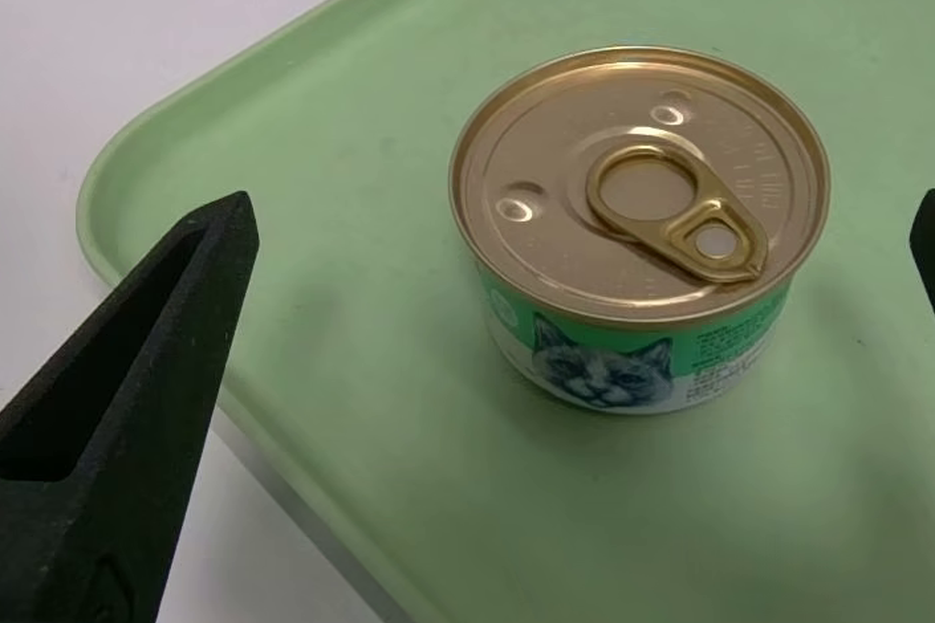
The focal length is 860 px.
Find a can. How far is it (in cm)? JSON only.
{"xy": [638, 155], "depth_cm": 15.6}
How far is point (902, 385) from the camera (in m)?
0.16
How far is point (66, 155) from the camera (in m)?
0.22
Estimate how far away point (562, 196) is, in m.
0.15
